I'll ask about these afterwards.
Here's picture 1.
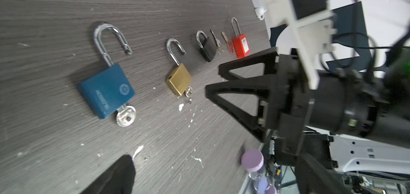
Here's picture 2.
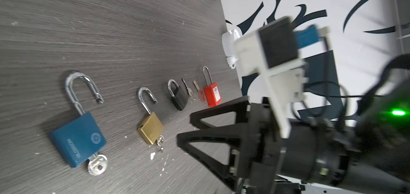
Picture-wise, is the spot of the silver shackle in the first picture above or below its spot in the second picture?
Above.

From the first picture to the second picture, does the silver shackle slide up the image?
No.

